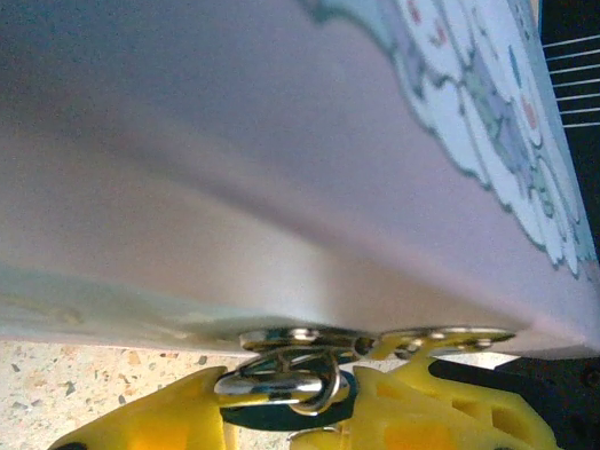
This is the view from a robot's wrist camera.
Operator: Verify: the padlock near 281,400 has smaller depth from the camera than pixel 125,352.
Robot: Yep
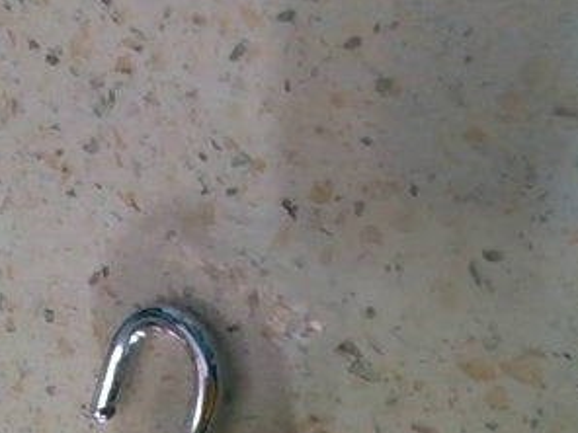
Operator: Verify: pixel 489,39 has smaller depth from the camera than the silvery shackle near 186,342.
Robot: Yep
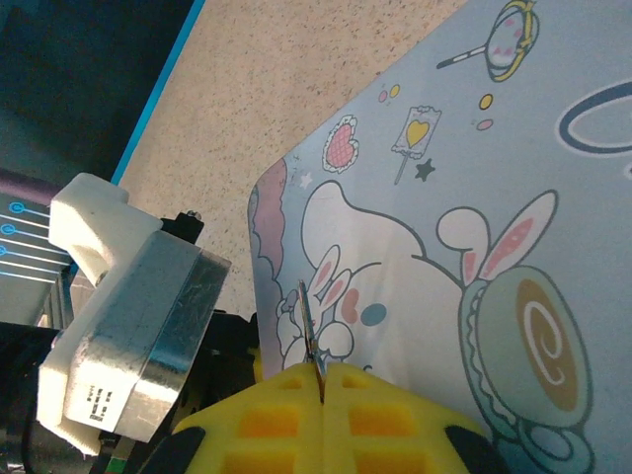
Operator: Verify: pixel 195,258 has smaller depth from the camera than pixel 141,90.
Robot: Yep
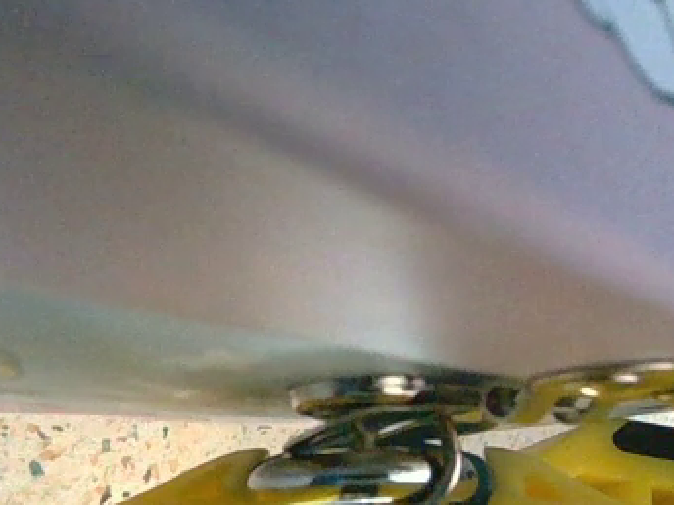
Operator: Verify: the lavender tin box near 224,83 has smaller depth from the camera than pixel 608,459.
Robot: Yep
